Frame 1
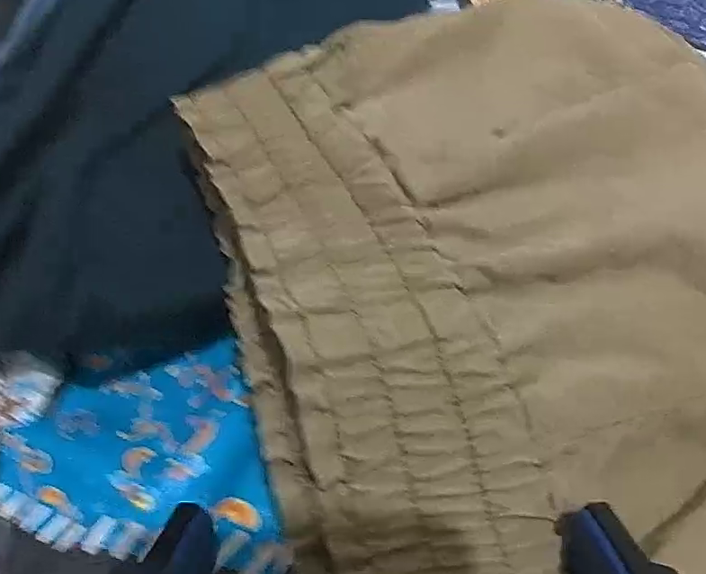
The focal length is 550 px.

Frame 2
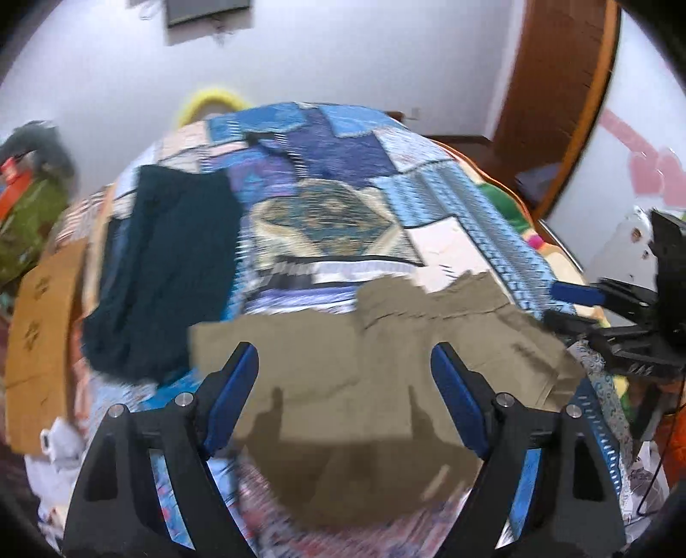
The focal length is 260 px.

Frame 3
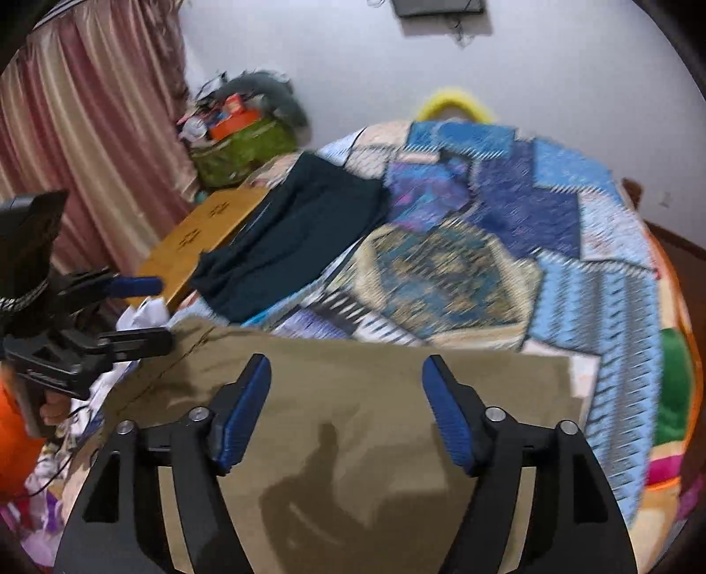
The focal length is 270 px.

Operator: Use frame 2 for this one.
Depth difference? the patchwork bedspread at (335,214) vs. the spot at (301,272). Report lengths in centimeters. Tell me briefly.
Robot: The patchwork bedspread at (335,214) sits 5.3cm further back.
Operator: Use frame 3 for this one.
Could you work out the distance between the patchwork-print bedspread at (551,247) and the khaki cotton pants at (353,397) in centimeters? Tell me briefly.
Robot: 33.2cm or so.
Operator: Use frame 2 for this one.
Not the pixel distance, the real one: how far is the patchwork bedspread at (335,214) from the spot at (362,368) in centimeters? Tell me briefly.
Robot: Roughly 21.3cm in a straight line.
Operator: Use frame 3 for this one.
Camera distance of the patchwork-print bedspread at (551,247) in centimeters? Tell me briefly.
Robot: That's 29.9cm.
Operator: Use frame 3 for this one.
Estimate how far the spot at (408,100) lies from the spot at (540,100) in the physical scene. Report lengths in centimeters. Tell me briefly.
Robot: Estimated: 64.2cm.
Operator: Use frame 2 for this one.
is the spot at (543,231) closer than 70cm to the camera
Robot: No.
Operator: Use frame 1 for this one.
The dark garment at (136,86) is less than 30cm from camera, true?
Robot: Yes.
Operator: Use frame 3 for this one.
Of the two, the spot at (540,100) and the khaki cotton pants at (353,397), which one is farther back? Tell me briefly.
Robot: It would be the spot at (540,100).
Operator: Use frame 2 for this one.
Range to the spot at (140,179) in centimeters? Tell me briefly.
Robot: The spot at (140,179) sits about 29.4cm away.
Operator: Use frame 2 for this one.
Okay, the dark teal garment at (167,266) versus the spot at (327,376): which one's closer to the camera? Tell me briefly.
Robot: The nearer one is the spot at (327,376).
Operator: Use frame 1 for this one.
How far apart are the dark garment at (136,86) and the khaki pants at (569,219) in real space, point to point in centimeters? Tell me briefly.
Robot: Somewhere around 18.3cm.
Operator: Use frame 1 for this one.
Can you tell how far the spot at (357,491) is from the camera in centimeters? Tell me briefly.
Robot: Close to 10.6cm.
